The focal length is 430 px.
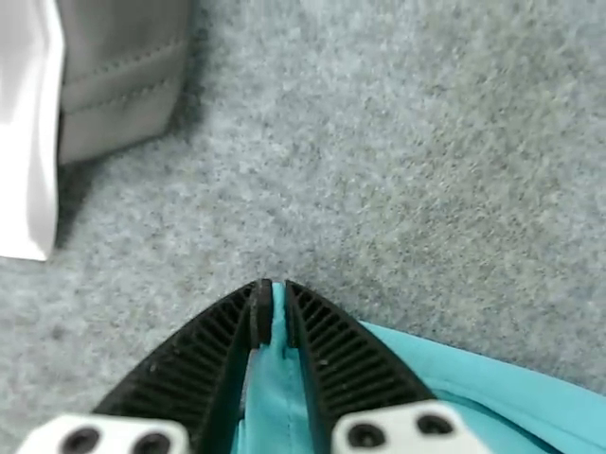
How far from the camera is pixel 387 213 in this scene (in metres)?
0.121

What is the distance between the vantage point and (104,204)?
113 mm

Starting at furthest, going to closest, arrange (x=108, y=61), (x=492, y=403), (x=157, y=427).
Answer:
(x=492, y=403)
(x=108, y=61)
(x=157, y=427)

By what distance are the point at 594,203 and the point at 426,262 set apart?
54 mm

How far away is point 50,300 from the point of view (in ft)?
0.380

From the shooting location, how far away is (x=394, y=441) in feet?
0.225

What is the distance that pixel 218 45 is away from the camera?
0.106 meters

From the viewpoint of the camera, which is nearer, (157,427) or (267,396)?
(157,427)

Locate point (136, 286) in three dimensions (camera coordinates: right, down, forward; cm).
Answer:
(-4.3, 1.8, 11.8)

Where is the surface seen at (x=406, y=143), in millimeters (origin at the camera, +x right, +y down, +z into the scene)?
(31, -21, 117)

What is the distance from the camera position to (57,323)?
0.117m

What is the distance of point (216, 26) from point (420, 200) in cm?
7.1

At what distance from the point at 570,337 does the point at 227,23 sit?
140 mm

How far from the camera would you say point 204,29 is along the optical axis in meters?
0.104

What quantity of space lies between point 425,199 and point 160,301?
3.13 inches

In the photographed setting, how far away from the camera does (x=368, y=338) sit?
95 mm

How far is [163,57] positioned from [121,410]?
7.8 cm

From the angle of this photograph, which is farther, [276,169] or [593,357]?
[593,357]

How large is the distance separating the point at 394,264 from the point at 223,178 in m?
0.054

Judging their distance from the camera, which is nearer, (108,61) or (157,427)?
(157,427)

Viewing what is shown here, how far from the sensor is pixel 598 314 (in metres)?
0.139

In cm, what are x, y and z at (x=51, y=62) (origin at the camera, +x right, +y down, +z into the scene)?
(-5.8, -3.8, 10.5)

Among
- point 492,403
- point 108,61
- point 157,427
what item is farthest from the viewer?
point 492,403
